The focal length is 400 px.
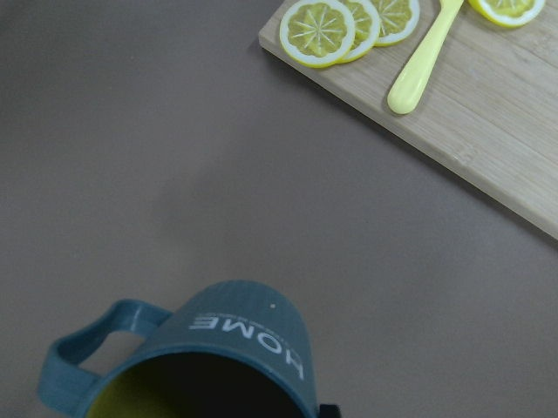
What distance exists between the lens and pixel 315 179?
0.314 meters

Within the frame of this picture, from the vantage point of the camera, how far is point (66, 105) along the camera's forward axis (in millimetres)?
336

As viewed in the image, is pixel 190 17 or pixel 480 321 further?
pixel 190 17

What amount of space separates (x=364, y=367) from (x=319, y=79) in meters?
0.220

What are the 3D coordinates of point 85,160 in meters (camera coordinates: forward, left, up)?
(0.326, 0.158, 0.038)

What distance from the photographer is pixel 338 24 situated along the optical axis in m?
0.310

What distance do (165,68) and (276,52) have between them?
9.5cm

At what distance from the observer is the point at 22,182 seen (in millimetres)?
324

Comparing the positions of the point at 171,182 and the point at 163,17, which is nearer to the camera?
the point at 171,182

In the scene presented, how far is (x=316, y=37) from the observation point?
0.312m

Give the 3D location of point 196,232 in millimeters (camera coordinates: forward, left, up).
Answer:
(310, 64, -19)

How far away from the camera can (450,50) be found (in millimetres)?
312

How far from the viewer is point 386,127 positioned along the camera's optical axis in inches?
12.36

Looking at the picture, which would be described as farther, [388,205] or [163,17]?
[163,17]

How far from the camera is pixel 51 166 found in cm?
32.6

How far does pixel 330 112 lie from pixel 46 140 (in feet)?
0.766

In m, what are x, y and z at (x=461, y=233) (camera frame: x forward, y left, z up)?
(0.301, -0.135, -0.019)

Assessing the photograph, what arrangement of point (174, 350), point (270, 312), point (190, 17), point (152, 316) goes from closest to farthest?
point (174, 350)
point (270, 312)
point (152, 316)
point (190, 17)

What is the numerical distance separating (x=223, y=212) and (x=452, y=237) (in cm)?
17.3

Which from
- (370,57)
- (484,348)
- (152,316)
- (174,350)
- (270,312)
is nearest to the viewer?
(174,350)

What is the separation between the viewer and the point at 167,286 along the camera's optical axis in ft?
0.994

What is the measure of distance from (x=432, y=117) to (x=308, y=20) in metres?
0.122

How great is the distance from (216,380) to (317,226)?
143 mm
